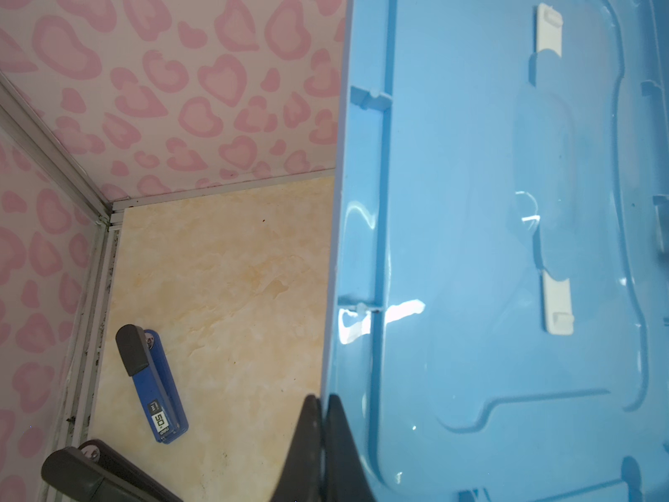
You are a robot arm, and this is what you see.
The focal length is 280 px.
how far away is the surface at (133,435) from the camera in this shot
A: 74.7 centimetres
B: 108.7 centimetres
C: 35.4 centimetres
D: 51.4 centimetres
C
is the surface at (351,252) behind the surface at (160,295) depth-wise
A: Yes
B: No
B
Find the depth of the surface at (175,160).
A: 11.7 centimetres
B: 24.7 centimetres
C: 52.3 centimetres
C
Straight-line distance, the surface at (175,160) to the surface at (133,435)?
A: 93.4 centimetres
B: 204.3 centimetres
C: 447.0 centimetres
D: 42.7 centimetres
D
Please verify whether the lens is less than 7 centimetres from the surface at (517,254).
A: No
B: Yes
A
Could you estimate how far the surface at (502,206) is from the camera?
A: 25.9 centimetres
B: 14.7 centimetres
B
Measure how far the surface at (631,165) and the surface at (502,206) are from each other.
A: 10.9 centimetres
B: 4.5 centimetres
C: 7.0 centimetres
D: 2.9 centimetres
A
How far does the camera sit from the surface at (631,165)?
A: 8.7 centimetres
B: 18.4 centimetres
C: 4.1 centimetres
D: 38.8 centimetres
B
